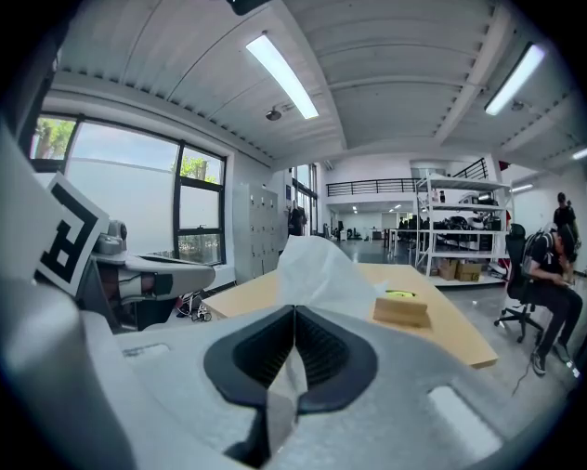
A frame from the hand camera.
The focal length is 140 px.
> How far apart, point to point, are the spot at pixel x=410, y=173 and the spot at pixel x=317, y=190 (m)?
3.27 m.
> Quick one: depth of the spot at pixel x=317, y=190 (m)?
4.97 m.
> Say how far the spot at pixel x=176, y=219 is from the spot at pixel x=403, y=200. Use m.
5.74 m.
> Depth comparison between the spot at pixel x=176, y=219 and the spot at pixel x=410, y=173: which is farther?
The spot at pixel x=410, y=173.
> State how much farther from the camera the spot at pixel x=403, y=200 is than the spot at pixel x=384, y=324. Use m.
3.43 m.
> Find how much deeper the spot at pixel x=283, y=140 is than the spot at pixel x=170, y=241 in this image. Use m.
0.79 m.
